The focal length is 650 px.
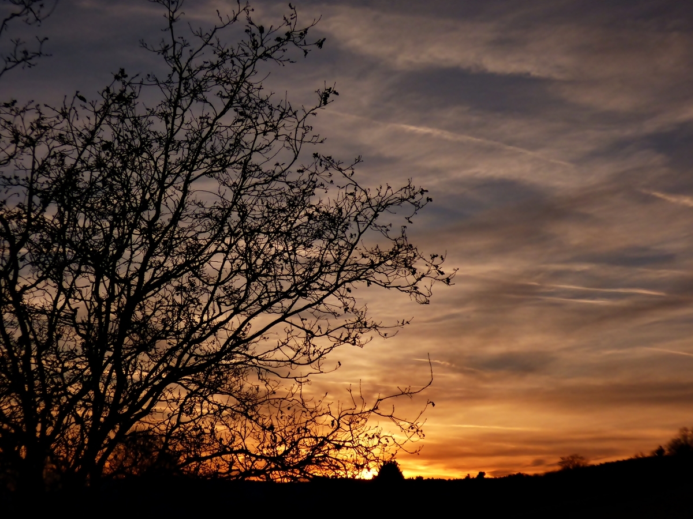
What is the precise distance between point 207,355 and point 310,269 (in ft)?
6.52

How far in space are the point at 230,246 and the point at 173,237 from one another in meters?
0.83

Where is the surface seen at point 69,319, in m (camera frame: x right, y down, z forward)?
(-3.82, 0.82, 8.80)

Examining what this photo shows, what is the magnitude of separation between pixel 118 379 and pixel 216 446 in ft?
5.28

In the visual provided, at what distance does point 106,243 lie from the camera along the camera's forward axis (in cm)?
913

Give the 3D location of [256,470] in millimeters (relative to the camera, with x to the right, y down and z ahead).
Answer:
(-1235, 2876, 8837)

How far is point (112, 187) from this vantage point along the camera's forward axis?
922cm

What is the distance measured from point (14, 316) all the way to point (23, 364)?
695 mm

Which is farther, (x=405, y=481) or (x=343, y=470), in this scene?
(x=405, y=481)

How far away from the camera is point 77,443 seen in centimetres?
844

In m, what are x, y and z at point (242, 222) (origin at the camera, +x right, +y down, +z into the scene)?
(-1.55, -0.55, 9.68)

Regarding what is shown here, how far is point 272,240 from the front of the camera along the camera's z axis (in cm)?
971

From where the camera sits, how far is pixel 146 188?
30.8ft

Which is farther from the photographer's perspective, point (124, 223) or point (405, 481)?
point (405, 481)

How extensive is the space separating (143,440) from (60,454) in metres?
1.06

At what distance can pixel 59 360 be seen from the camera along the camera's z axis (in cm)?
842

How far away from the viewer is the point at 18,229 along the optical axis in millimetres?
8801

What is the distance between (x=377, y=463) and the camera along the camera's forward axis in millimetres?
9248

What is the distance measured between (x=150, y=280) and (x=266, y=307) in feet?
5.62

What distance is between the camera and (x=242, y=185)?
9.80m
